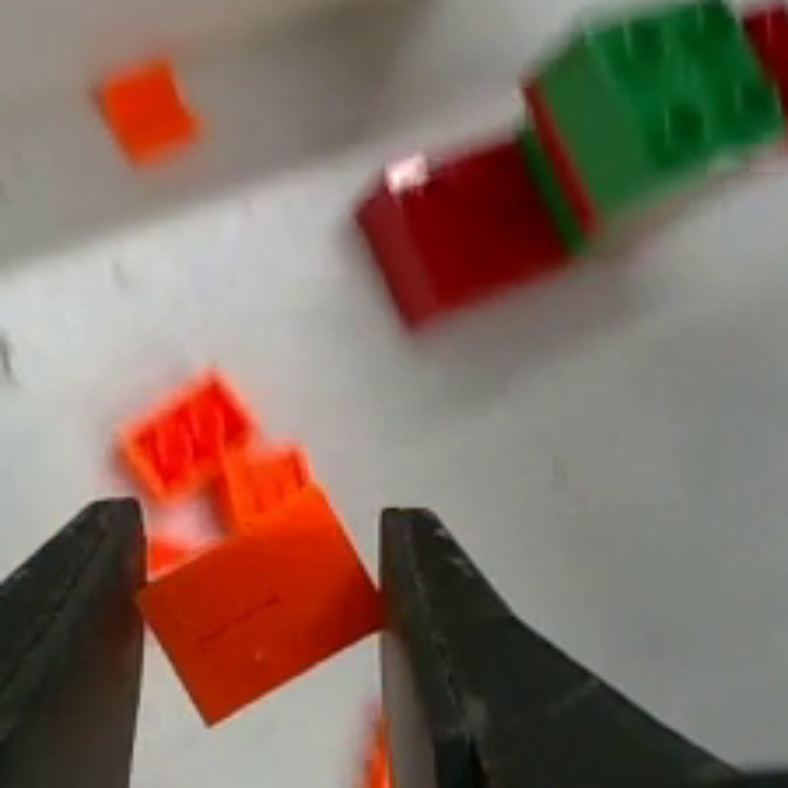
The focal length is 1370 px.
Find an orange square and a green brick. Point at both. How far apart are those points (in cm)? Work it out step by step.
Orange square: pixel (278, 597), depth ≈ 14.3 cm
Green brick: pixel (660, 96), depth ≈ 23.3 cm
Gap across the image ≈ 9.4 cm
Depth gap = 23.3 - 14.3 = 9.0 cm
Total distance = √(gap across the image² + depth gap²) = √(9.4² + 9.0²) = 13.0 cm
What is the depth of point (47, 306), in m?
0.271
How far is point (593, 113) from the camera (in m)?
0.237
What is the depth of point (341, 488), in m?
0.282
